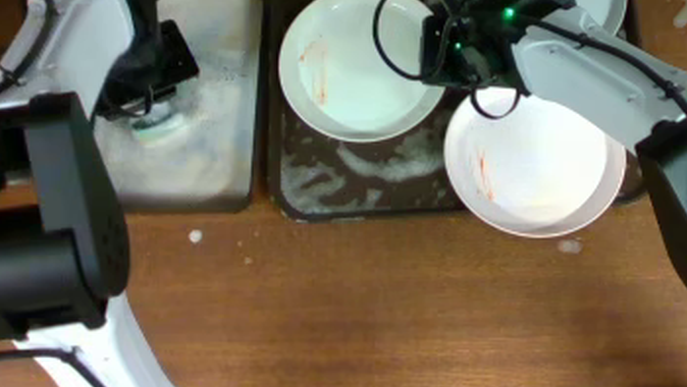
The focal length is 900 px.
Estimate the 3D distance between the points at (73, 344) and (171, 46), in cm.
37.7
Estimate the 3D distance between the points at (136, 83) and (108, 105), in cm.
3.9
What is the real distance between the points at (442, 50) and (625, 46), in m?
0.279
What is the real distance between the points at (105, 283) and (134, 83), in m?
0.342
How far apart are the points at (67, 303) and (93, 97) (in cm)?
14.4
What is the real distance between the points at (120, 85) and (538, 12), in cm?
40.1
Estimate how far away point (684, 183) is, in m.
0.502
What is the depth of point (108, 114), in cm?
83.9
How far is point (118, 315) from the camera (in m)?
0.576
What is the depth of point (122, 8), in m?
0.668
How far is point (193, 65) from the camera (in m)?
0.867
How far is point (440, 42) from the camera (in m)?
0.862
